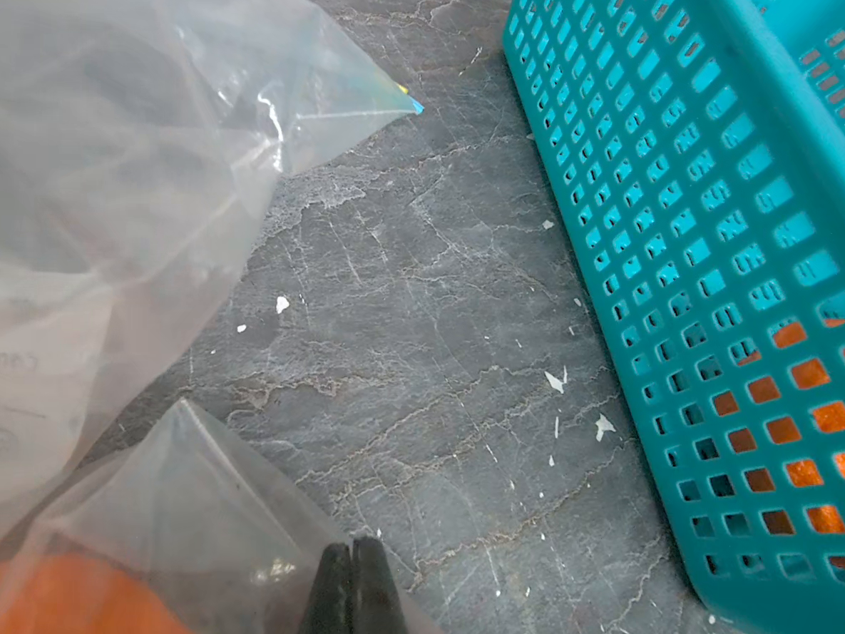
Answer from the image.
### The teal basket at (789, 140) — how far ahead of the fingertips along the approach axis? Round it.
6 cm from the fingertips.

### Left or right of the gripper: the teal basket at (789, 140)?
I'm going with right.

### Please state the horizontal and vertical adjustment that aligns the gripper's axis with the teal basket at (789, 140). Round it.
Go 11 cm right and 7 cm up.

